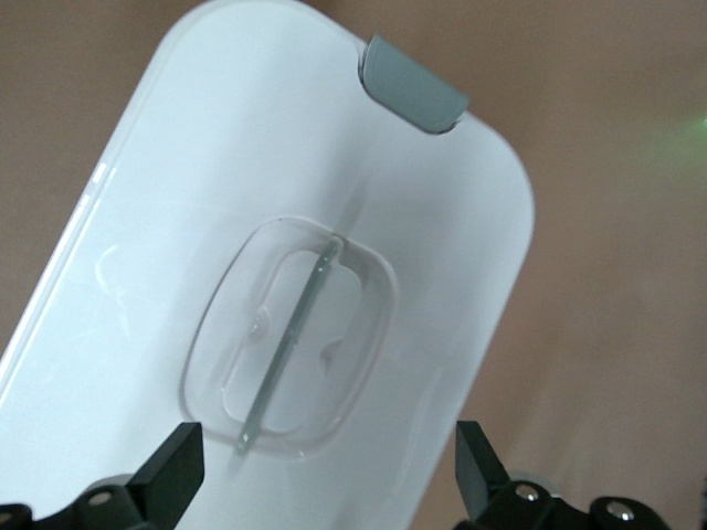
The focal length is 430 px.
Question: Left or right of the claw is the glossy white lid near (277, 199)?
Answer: Left, judging by the image.

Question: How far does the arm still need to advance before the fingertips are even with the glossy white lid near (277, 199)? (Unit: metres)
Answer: It's 0.078 metres.

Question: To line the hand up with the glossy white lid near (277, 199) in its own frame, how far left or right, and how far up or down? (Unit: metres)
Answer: The gripper should go 0.033 metres to the left and 0.094 metres up.

